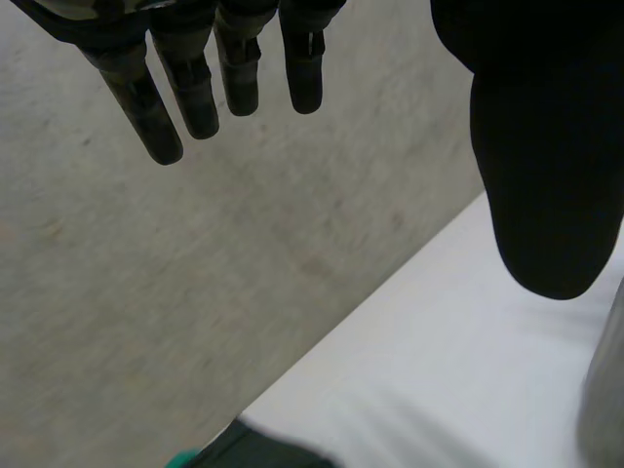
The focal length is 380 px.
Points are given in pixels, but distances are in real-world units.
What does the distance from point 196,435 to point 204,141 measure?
0.478 metres

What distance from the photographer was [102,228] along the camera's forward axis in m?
0.587

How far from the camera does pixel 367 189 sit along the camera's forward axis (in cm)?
71.2

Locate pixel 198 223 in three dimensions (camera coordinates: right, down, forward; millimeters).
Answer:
(-188, -22, 627)

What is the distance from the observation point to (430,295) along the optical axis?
533 mm

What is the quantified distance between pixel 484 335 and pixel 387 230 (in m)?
0.358

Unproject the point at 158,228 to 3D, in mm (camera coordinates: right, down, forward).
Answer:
(-247, -14, 609)

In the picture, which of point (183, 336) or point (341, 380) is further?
point (183, 336)

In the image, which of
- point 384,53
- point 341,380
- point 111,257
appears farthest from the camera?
point 384,53

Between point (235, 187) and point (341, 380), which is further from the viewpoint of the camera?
point (235, 187)

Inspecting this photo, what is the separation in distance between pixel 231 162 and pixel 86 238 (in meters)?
0.254

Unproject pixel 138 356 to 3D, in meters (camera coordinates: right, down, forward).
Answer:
(-0.271, 0.186, 0.593)

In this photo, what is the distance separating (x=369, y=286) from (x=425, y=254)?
0.383 ft

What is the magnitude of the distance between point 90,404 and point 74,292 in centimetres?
17.0

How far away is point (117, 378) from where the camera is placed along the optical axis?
1.915ft

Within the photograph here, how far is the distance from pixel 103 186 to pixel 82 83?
164 millimetres

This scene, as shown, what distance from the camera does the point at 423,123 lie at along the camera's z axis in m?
0.752

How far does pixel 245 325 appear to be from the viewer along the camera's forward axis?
64.0 cm

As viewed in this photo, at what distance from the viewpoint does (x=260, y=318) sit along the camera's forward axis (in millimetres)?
648

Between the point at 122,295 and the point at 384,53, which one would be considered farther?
the point at 384,53

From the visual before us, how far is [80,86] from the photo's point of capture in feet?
1.927

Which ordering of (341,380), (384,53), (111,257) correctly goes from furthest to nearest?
(384,53) → (111,257) → (341,380)

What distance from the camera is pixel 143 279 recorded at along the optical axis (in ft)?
1.969
